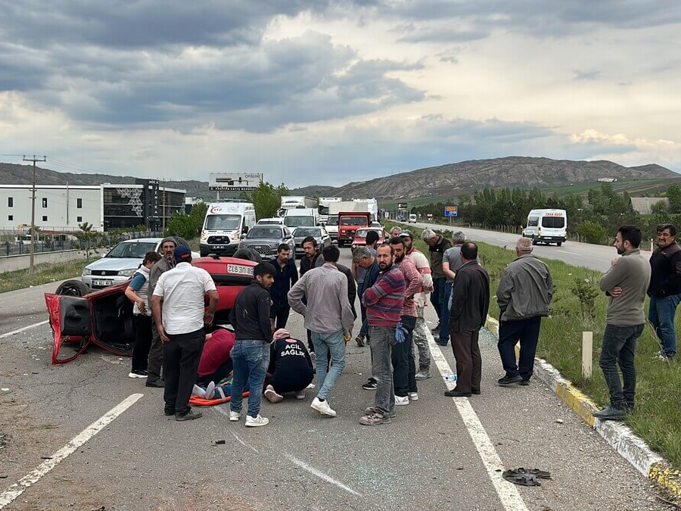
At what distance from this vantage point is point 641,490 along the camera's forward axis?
5.52 metres

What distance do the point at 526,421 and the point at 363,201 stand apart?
46087 millimetres

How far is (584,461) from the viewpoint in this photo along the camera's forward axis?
6.19 metres

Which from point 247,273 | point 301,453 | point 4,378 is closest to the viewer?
point 301,453

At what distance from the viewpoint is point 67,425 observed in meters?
6.91

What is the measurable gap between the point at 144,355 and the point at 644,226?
72647mm

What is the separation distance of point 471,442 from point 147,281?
4791 mm

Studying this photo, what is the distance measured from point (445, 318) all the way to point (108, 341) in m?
5.34

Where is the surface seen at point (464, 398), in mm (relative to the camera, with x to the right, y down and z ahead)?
(1427, 1656, 8246)

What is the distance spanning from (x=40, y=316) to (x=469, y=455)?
38.0 ft

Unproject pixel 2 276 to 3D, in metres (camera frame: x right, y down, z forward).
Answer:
(-15.47, 0.97, 31.40)

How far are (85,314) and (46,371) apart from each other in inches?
41.2

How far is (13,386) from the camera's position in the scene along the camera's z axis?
28.0ft

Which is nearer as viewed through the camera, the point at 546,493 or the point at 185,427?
the point at 546,493

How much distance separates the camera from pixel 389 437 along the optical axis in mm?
6663

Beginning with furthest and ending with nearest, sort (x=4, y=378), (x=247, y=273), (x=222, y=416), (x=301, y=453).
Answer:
(x=247, y=273)
(x=4, y=378)
(x=222, y=416)
(x=301, y=453)

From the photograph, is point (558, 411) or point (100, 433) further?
point (558, 411)

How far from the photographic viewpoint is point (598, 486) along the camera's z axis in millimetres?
5587

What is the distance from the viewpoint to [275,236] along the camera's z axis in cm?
3176

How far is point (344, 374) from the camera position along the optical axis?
9417 mm

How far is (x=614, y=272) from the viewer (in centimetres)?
700

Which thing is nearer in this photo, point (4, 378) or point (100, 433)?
point (100, 433)

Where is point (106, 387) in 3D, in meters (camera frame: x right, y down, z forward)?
(-2.90, 1.63, 8.56)
